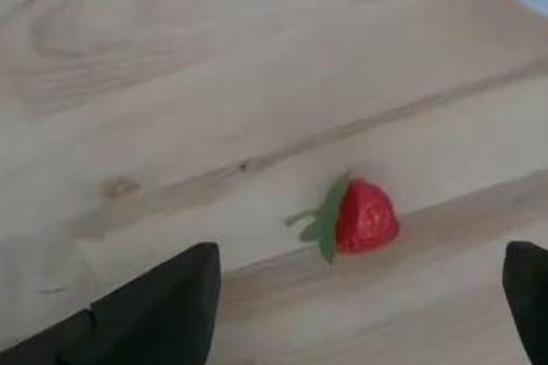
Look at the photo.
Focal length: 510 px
For the fingertips to be even with the small red strawberry, the arm must advance 9.5 centimetres.
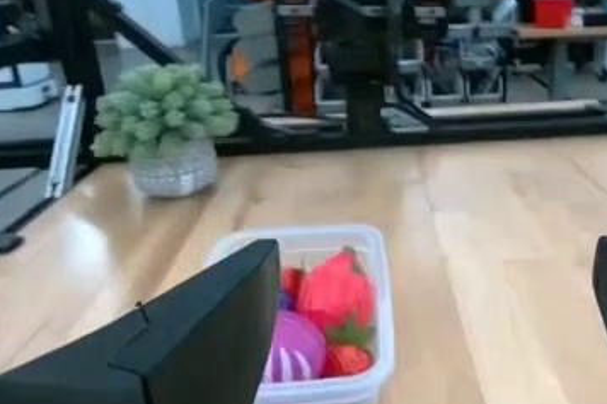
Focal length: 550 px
For the fingertips to be even with the small red strawberry located at [348, 360], the arm must advance 16.1 centimetres.
